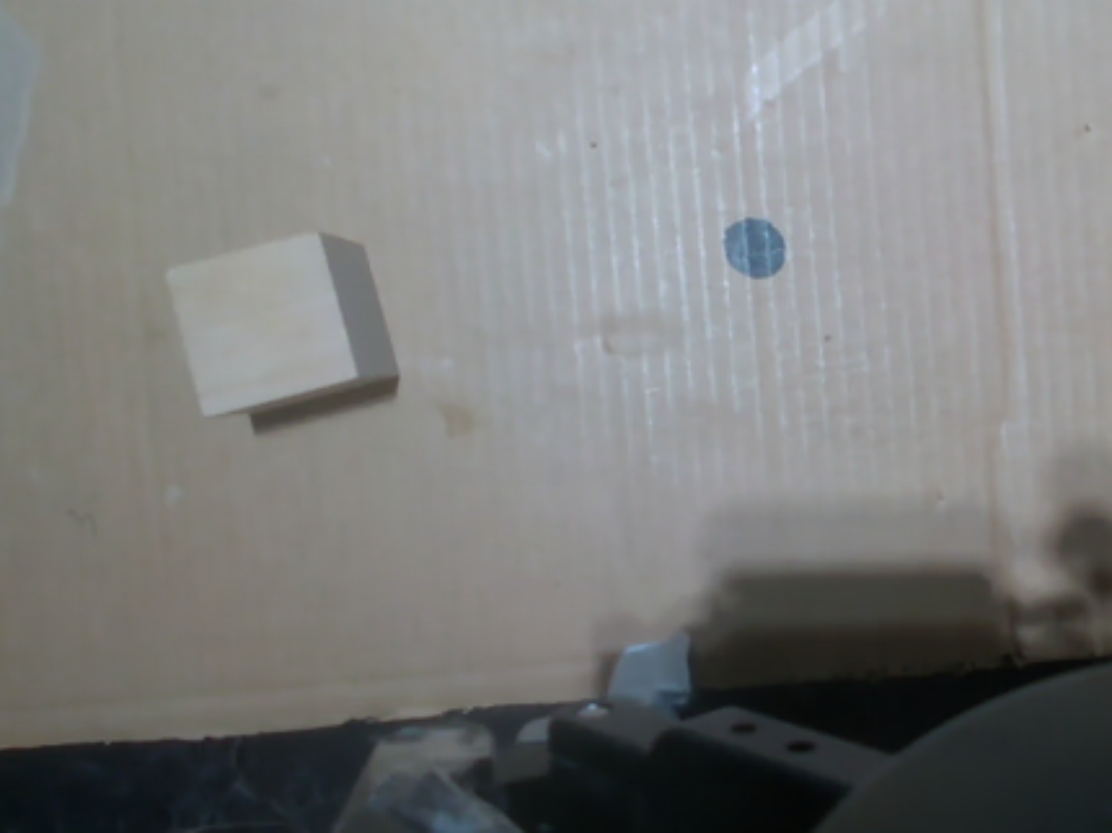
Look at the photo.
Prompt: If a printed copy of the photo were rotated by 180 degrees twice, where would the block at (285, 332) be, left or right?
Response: left

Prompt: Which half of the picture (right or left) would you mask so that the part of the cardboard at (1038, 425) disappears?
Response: right

